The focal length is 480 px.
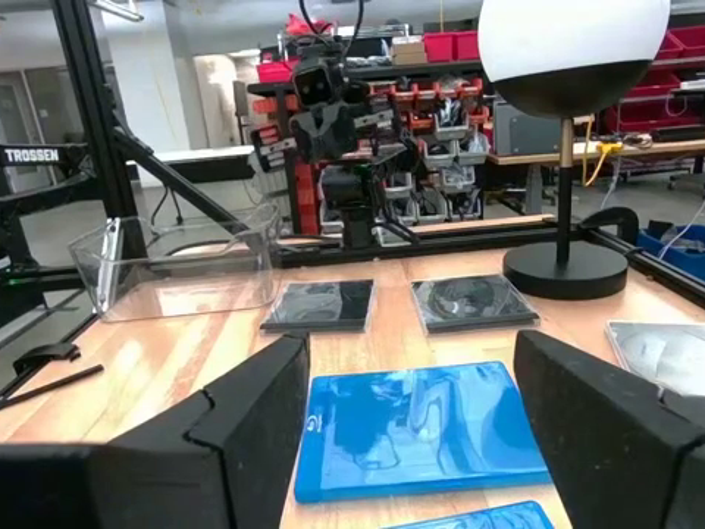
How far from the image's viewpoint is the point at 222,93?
4.476 metres

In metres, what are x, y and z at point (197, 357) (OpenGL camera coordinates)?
(-0.164, -0.099, -0.512)

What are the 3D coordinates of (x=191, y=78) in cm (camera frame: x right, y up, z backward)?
(-146.1, 169.2, -439.7)

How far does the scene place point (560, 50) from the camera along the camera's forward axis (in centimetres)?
48.6

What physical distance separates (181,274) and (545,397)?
59.2 centimetres

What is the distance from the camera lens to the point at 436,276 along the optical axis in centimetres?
66.7

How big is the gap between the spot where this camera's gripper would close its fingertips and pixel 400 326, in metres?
0.434

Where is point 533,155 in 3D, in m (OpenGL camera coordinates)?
(0.856, 0.515, -2.223)

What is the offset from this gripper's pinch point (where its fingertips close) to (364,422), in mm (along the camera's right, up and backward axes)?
(-4, -106, -268)

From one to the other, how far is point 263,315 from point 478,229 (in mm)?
398

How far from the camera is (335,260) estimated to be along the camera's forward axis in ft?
2.486

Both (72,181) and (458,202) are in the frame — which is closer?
(72,181)

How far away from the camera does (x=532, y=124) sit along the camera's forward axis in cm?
218.2

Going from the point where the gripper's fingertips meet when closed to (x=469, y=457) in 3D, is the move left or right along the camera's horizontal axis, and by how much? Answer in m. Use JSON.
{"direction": "right", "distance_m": 0.066}

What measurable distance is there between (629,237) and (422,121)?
5.388ft

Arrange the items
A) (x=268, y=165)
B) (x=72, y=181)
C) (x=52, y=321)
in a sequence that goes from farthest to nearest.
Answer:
(x=52, y=321) → (x=72, y=181) → (x=268, y=165)

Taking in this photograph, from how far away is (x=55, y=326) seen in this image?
9.160ft

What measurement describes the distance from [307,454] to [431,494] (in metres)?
0.094

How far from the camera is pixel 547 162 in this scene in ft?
7.205

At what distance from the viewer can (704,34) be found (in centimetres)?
343.0

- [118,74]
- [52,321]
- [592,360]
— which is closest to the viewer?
[592,360]

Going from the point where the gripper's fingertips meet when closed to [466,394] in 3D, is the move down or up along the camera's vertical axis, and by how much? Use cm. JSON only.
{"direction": "down", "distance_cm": 8.9}

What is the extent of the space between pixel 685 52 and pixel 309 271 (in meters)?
4.004

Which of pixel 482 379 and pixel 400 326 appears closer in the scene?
pixel 482 379

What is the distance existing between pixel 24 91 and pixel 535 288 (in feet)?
15.585

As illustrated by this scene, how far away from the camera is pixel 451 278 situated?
0.643 metres

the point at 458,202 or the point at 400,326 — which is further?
the point at 458,202
